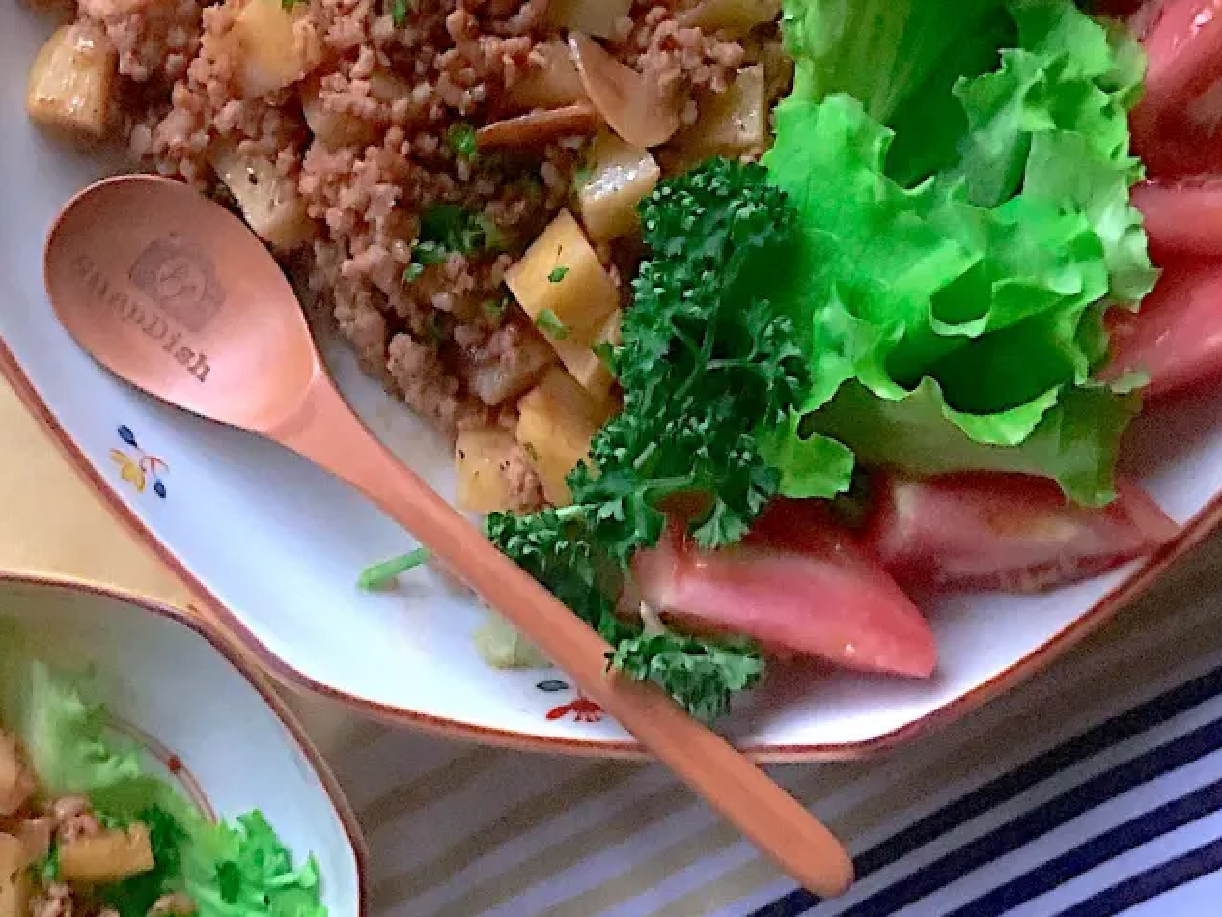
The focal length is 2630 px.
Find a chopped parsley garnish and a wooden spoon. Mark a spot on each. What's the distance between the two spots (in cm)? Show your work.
Chopped parsley garnish: at (684, 421), depth: about 43.2 cm
Wooden spoon: at (278, 385), depth: about 46.6 cm
Gap in the image plane: about 6.9 cm
Depth gap = 46.6 - 43.2 = 3.4 cm
Distance = sqrt(gap in the image plane^2 + depth gap^2) = sqrt(6.9^2 + 3.4^2) = 7.7 cm
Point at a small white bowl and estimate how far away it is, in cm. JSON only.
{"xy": [139, 695], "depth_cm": 47.7}
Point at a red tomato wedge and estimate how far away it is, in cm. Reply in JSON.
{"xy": [1006, 529], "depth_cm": 44.0}
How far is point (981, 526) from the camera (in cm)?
44.0
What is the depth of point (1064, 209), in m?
0.419
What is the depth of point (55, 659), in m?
0.476
